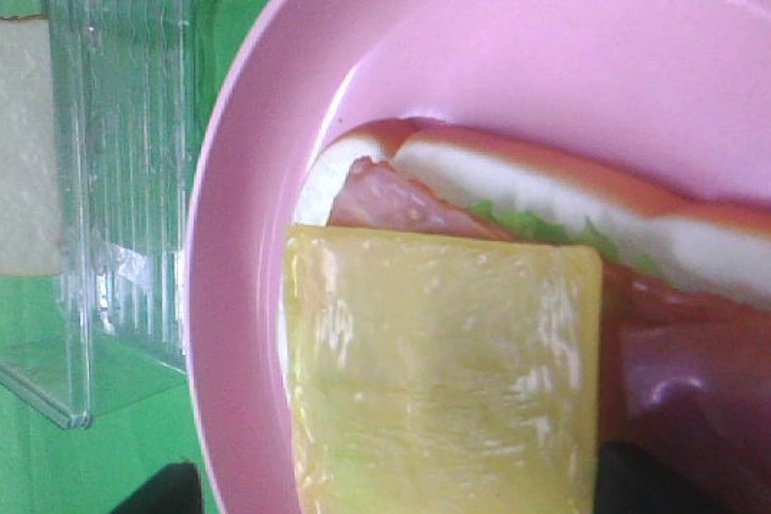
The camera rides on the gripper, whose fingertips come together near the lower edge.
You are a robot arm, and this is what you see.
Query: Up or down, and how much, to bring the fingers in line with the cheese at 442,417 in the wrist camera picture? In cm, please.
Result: Up 0.3 cm.
